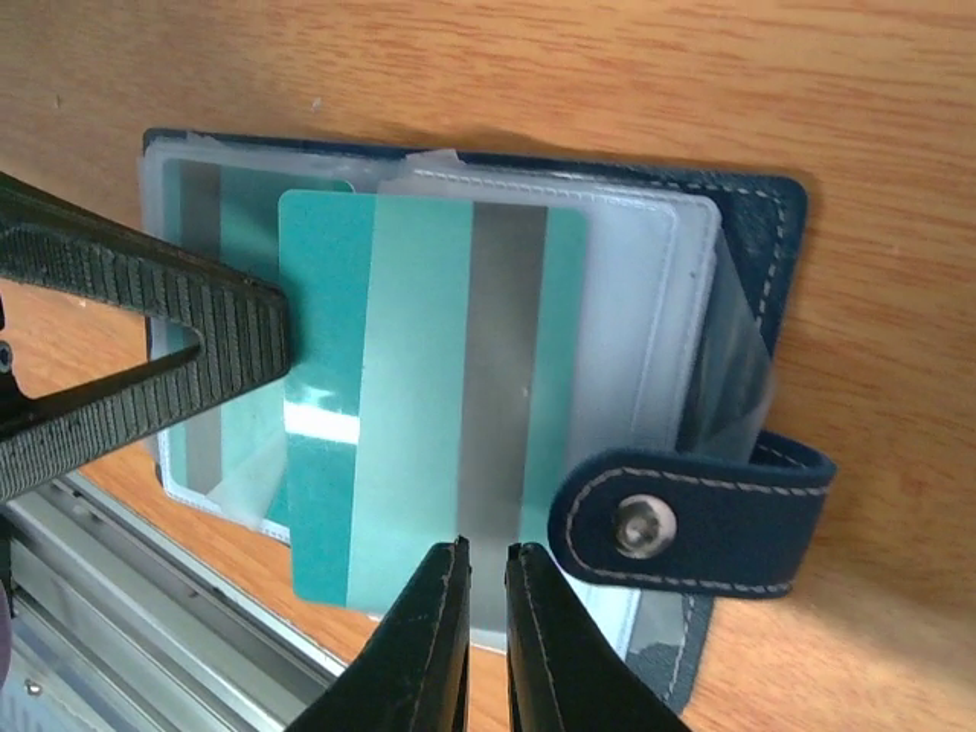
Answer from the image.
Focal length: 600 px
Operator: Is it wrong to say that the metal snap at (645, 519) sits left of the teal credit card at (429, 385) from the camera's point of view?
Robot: Yes
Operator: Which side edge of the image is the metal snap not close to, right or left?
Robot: Left
